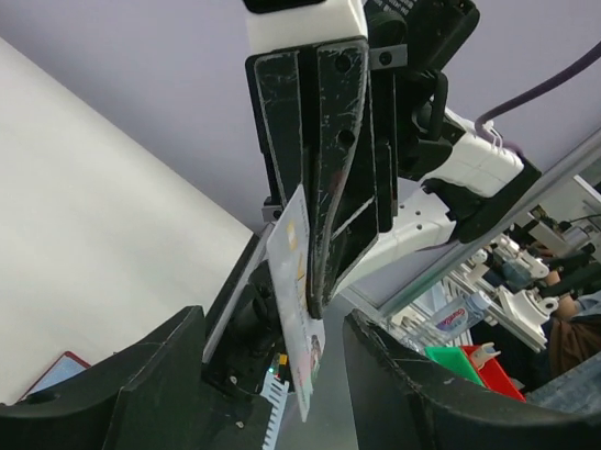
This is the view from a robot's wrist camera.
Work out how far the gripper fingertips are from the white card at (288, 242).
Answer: 2.9 cm
